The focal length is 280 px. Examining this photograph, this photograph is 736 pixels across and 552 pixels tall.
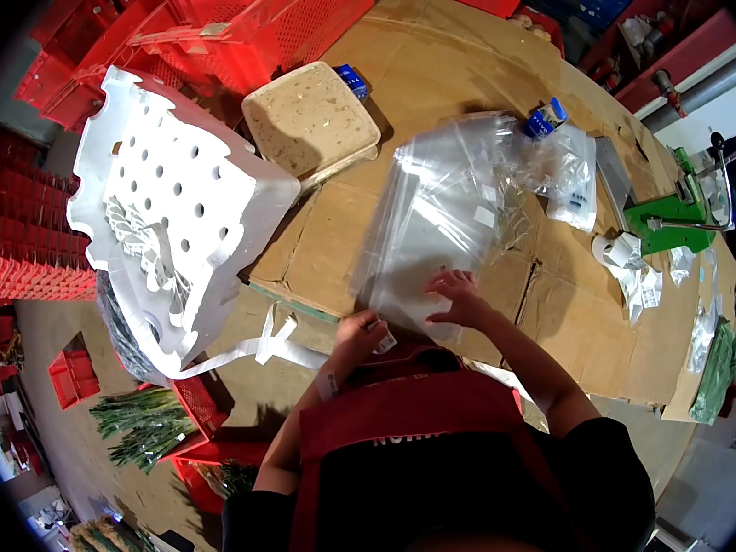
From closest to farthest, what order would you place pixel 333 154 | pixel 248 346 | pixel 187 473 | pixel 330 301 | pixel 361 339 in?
pixel 361 339, pixel 333 154, pixel 330 301, pixel 248 346, pixel 187 473

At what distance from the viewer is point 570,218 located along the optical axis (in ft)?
1.744

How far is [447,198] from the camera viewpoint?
0.560 metres

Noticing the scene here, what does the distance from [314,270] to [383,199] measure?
7.98 inches

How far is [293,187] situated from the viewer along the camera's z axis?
1.421 feet

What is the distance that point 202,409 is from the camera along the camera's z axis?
119.3cm

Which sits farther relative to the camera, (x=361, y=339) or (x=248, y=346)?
(x=248, y=346)

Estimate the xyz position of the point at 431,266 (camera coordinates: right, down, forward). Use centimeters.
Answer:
(12.8, -1.8, 56.5)

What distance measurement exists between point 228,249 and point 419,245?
36.4cm

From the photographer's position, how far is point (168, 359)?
437mm

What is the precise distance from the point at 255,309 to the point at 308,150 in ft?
3.711

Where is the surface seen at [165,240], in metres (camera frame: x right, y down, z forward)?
(-0.467, -0.082, 0.524)

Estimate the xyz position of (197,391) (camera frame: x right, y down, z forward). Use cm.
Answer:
(-94.5, 62.5, 124.8)

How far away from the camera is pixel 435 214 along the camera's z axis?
0.573 m

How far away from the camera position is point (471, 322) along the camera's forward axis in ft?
1.525

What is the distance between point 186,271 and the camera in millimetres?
531

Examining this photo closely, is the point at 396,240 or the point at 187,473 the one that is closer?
the point at 396,240

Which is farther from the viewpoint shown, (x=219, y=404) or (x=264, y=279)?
(x=219, y=404)

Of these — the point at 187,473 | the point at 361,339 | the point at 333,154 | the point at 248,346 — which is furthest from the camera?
the point at 187,473

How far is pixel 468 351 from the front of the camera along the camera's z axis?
55.0 cm

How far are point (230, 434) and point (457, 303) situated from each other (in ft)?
5.300

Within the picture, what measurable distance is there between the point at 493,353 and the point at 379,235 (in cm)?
34.9

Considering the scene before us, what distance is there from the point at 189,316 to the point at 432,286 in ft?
1.438
